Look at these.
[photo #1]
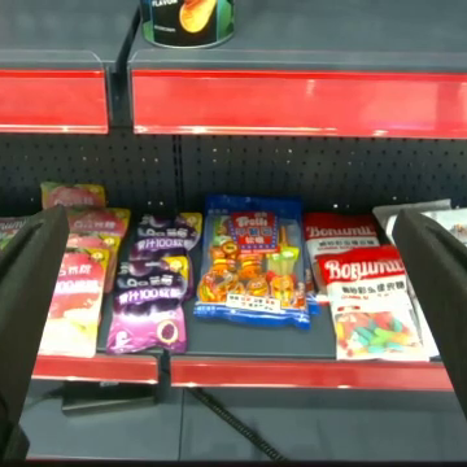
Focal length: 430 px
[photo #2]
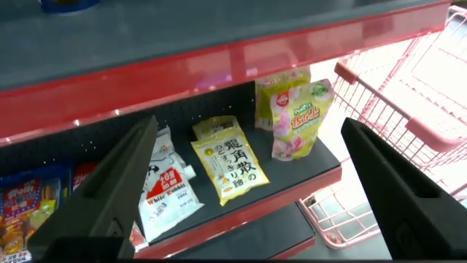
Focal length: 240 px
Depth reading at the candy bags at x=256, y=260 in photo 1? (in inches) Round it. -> roughly 25 inches
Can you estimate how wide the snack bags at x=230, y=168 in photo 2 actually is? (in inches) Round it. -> roughly 5 inches
